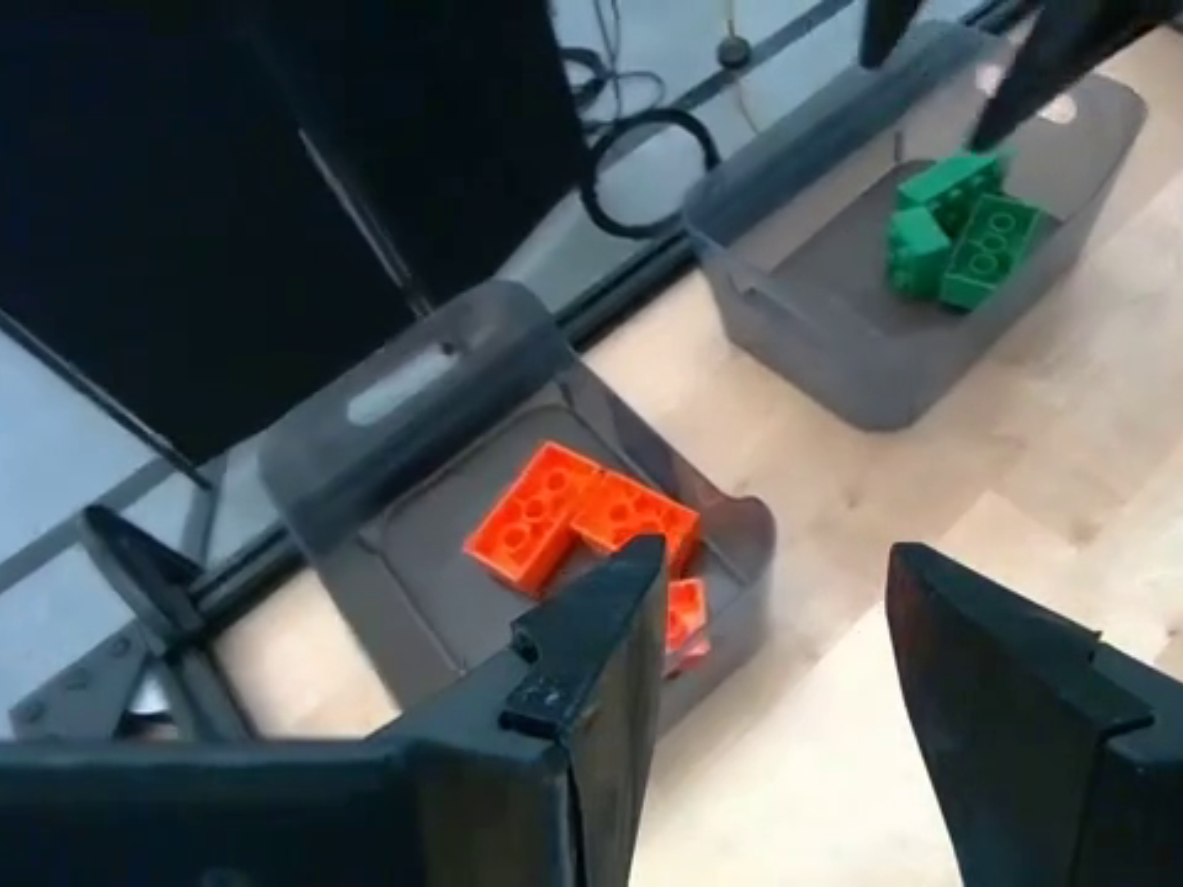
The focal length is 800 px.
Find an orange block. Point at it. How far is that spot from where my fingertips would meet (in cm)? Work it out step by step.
Where the fingertips would meet: pixel (780, 592), depth ≈ 11.0 cm
Orange block: pixel (521, 540), depth ≈ 35.0 cm
Ahead = object depth − fingertip depth = 35.0 − 11.0 = 24.0 cm
Right of the fingertips ≈ -9.1 cm
Down from the fingertips ≈ 2.0 cm
Distance = √(ahead² + right² + down²) = √(24.0² + (-9.1)² + 2.0²) = 25.7 cm
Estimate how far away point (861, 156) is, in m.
0.466
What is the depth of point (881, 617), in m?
0.334
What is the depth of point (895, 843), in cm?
28.9
